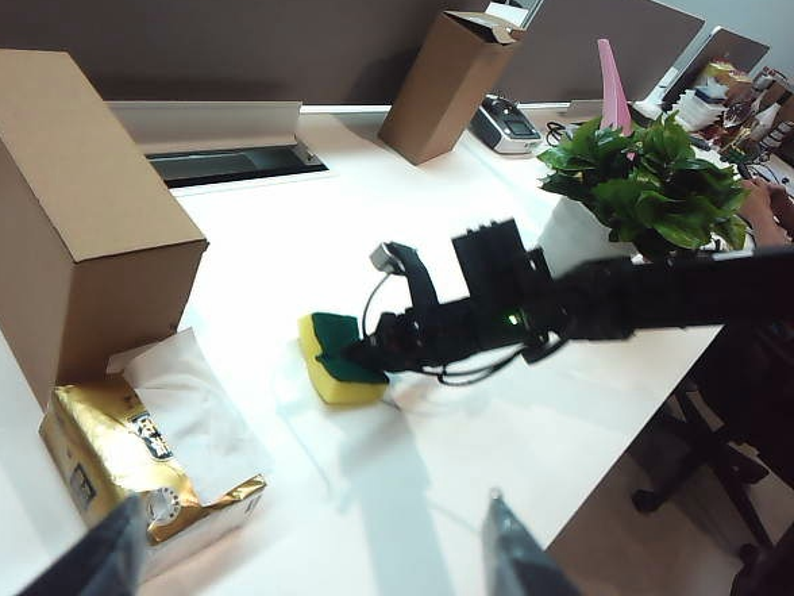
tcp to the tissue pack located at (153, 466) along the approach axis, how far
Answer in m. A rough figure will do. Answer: ~0.23 metres
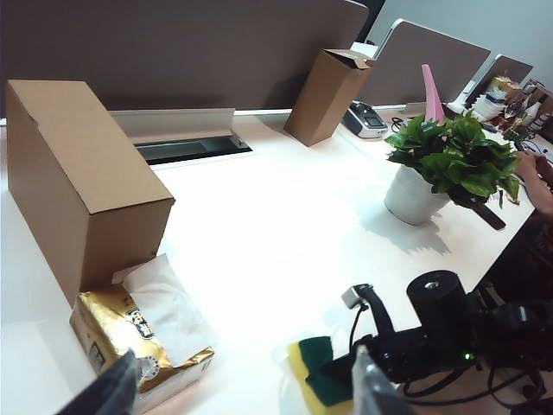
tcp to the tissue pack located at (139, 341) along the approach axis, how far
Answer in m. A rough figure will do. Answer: ~0.23 metres
